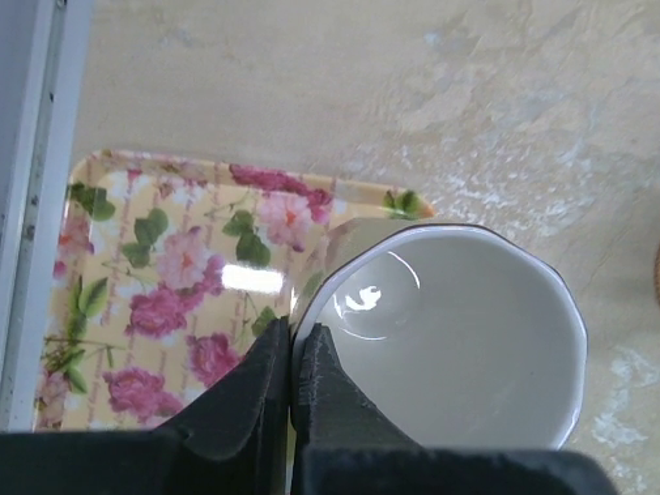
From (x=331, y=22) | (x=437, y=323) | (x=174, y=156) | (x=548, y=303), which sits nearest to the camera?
(x=548, y=303)

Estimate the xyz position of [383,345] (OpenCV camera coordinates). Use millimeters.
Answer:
(19, 35, 181)

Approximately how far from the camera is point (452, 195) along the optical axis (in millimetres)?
306

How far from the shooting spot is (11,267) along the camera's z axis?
1.050 ft

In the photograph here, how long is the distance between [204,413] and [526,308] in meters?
0.11

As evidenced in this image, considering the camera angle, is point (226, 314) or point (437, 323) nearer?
point (437, 323)

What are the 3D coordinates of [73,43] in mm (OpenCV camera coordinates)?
(-163, -130, 321)

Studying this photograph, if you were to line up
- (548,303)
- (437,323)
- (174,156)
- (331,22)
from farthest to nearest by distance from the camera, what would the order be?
(331,22)
(174,156)
(437,323)
(548,303)

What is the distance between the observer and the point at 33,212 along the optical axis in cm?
32.4

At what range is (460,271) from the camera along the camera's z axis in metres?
0.16

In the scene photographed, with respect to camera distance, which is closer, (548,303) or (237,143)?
(548,303)

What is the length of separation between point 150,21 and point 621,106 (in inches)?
11.48

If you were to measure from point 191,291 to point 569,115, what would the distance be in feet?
0.82

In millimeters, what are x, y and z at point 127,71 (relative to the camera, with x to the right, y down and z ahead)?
(-123, -107, 306)

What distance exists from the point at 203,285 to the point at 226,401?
218 mm

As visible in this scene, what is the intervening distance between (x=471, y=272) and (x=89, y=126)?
0.25 meters

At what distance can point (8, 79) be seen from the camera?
0.33 metres

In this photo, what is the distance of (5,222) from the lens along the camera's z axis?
32.5cm

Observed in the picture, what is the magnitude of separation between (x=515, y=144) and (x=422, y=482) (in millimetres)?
306

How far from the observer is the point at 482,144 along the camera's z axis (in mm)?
308

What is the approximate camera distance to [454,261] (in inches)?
6.22

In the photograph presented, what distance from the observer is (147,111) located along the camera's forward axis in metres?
0.31
